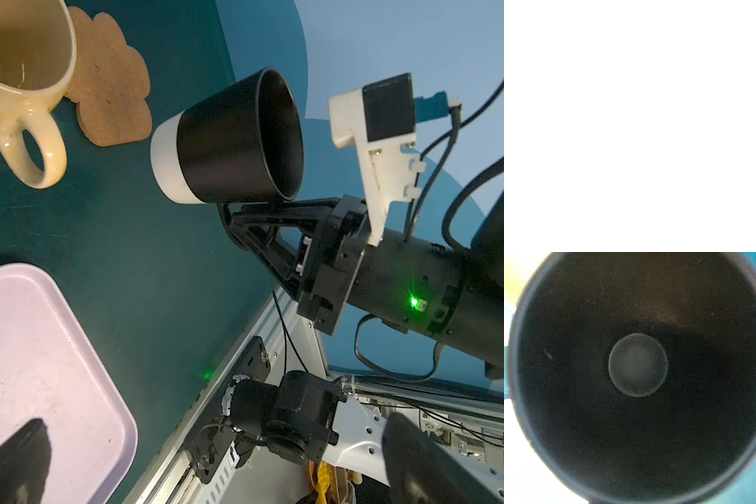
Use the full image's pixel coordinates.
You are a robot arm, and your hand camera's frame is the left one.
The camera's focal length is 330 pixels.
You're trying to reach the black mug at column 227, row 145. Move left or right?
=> Right, I think.
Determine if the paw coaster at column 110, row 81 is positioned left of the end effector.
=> Yes
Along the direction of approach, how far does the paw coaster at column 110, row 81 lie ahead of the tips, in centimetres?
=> Approximately 30.6 cm.
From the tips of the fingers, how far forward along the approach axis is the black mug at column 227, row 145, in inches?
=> Estimated 6.8 in.
